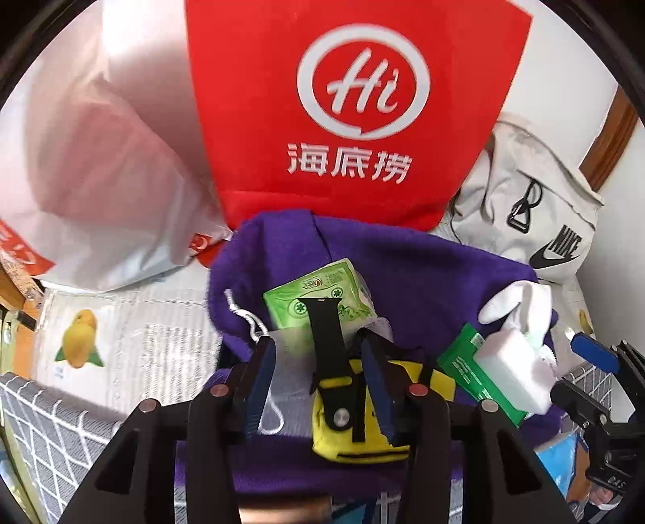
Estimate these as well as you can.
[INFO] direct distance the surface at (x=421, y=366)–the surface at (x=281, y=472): 0.118 metres
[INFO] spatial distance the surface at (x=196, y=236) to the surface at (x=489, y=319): 0.303 metres
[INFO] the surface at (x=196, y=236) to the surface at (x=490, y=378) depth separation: 0.048 metres
